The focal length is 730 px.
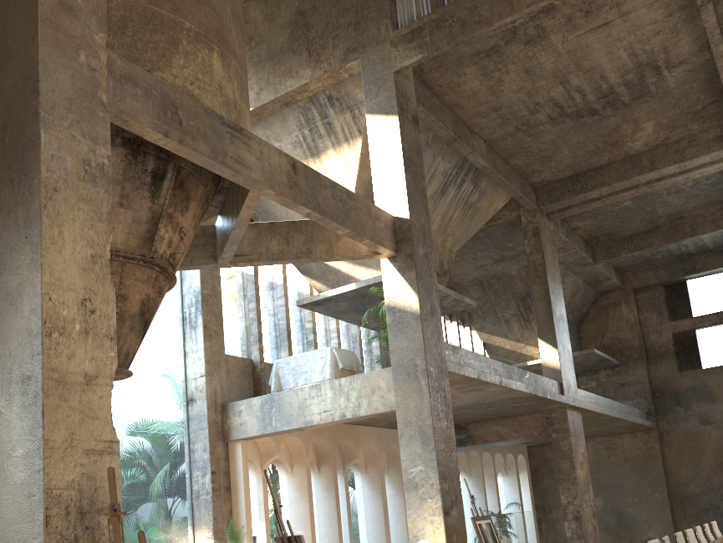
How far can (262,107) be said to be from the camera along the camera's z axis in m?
14.3

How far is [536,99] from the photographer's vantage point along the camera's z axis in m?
15.0

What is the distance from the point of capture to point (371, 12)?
1326 cm

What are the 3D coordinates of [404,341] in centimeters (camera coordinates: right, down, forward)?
(66, 109, 1136)

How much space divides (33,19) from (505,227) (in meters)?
15.2

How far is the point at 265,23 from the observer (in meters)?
14.7

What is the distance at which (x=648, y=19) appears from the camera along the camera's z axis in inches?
515

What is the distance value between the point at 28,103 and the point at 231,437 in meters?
8.84

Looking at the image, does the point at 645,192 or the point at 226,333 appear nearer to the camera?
the point at 645,192

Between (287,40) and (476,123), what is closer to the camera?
(287,40)

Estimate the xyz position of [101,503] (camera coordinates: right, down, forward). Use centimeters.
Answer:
(-182, 161, 494)

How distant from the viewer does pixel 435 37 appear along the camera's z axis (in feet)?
40.6

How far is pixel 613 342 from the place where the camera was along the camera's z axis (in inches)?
1017

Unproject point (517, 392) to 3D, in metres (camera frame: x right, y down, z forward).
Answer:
(3.10, 2.39, 14.42)

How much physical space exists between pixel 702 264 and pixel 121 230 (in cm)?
2158

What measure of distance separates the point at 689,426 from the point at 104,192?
23.1m

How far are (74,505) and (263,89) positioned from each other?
10725mm

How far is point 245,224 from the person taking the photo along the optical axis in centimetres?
1016

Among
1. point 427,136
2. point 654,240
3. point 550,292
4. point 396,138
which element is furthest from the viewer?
point 654,240

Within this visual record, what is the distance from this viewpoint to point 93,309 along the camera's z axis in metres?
5.38

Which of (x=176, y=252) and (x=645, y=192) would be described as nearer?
(x=176, y=252)

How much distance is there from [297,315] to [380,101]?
45.0 m

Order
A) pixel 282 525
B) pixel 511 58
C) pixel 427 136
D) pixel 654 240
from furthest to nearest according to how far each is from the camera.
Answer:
pixel 654 240 > pixel 427 136 > pixel 511 58 > pixel 282 525
